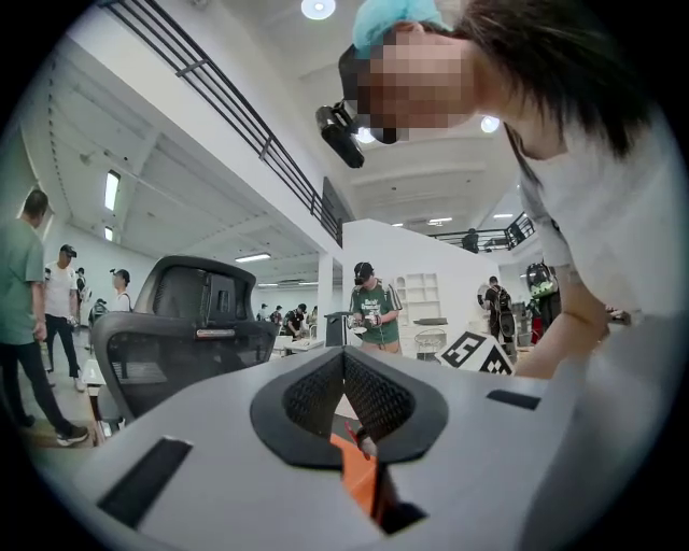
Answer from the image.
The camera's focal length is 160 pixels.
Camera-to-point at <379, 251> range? Around 3.80 meters
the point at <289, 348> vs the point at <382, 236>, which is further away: The point at <382, 236>
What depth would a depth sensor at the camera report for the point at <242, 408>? Around 0.04 meters
